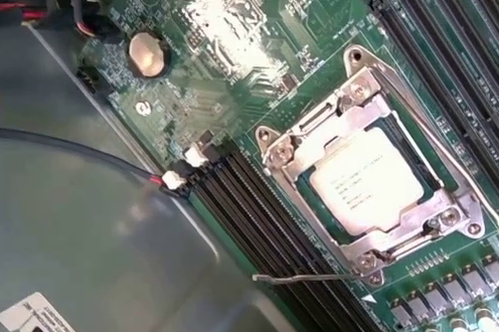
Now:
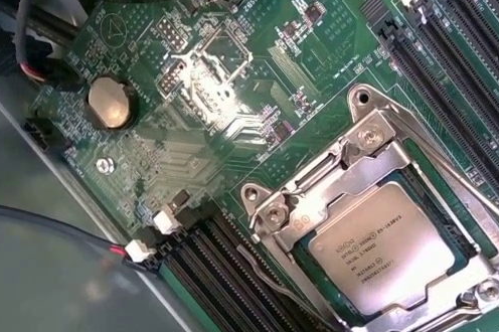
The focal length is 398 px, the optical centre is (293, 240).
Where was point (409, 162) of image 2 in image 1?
[391, 112]
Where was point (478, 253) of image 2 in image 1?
[442, 187]
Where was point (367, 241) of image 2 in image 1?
[355, 176]
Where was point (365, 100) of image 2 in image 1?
[358, 58]
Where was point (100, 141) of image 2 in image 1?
[138, 87]
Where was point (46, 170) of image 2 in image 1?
[95, 111]
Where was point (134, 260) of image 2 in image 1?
[169, 187]
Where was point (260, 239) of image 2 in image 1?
[270, 173]
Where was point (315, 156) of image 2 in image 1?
[316, 104]
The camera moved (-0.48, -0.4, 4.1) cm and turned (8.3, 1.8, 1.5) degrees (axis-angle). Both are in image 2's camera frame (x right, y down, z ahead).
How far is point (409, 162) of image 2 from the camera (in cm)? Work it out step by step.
In image 1: (391, 112)
Lens distortion: small
Corrected for the turn = (391, 112) rotated by (-8.3, -1.8, -1.5) degrees = (372, 172)
Shift in x = 372 - 409 = -37 px
Pixels from centre = 372 - 293 = 79 px
Depth = (focal length × move right - pixels from centre × move ahead) / shift = (398 × (-0.48) - 79 × 4.1) / (-37) = (-191.04 - 323.9) / (-37) = -514.94 / (-37) = 13.9 cm
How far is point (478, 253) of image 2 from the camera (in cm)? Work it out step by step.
In image 1: (442, 187)
Lens distortion: small
Corrected for the turn = (442, 187) rotated by (-8.3, -1.8, -1.5) degrees = (426, 242)
Shift in x = 426 - 478 = -52 px
Pixels from centre = 426 - 293 = 133 px
Depth = (focal length × move right - pixels from centre × move ahead) / shift = (398 × (-0.48) - 133 × 4.1) / (-52) = (-191.04 - 545.3) / (-52) = -736.34 / (-52) = 14.2 cm
